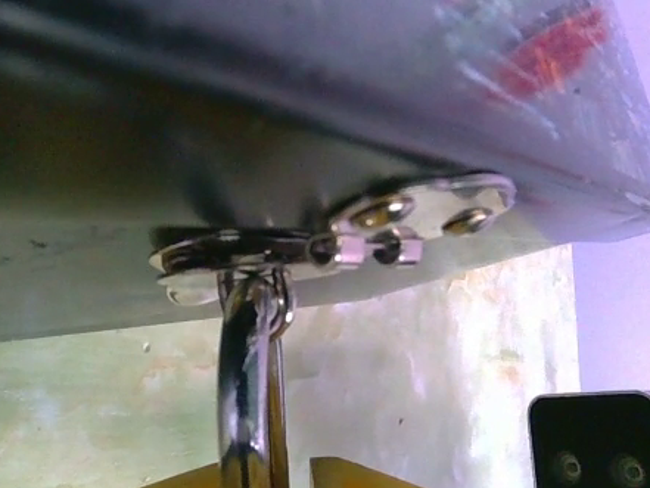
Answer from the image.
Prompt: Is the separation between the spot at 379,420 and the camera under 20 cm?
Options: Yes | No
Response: No

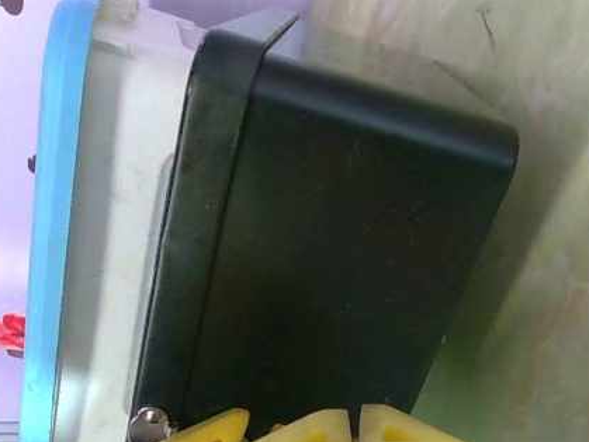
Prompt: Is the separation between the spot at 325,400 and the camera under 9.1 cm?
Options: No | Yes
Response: No

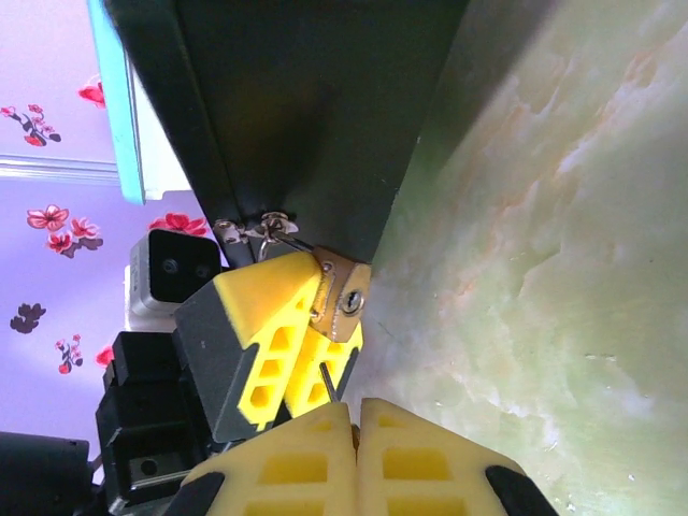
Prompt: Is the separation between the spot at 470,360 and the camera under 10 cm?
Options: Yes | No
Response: No

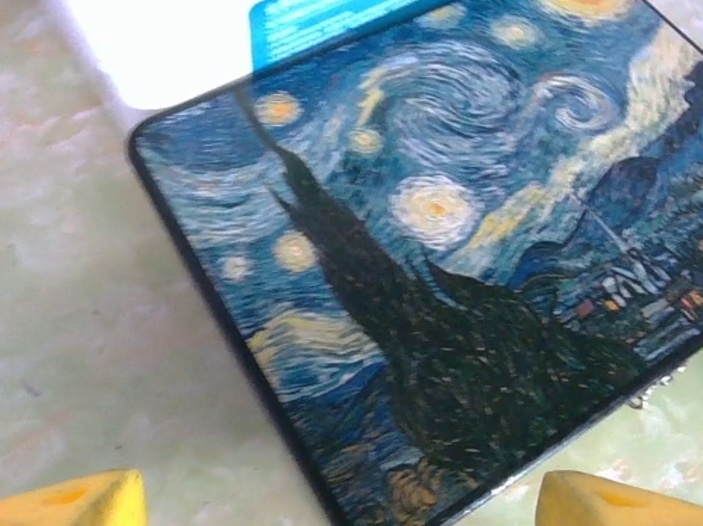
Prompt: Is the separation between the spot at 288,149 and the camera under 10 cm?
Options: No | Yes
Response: No

